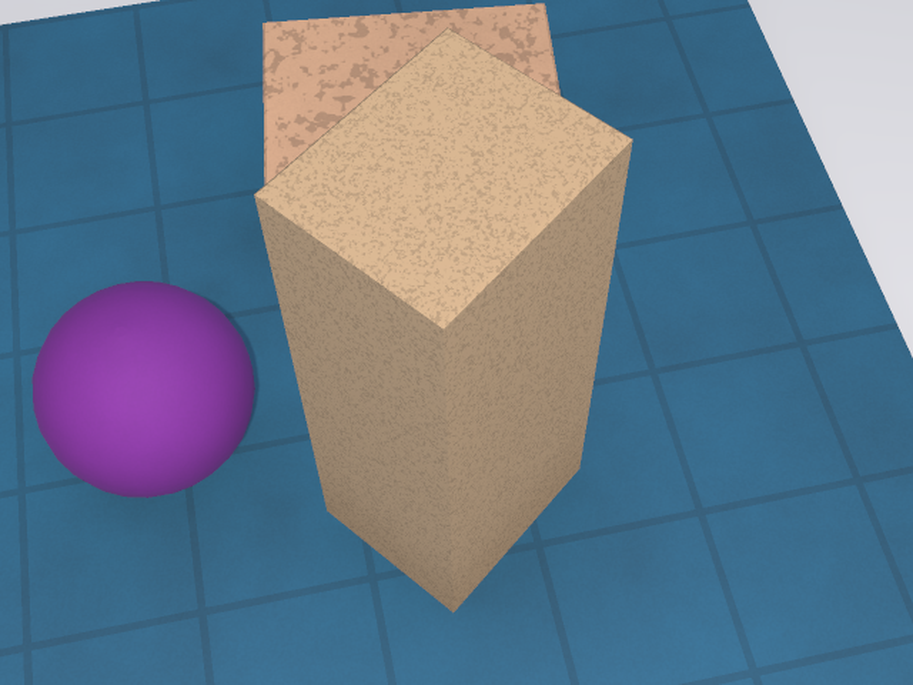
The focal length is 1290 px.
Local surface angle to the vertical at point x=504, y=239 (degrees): 90
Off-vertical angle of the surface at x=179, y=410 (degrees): 40
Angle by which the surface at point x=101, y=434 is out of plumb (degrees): 39
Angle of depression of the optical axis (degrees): 58
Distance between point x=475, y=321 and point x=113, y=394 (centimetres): 12.1
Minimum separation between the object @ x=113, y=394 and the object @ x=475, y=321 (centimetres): 2.3
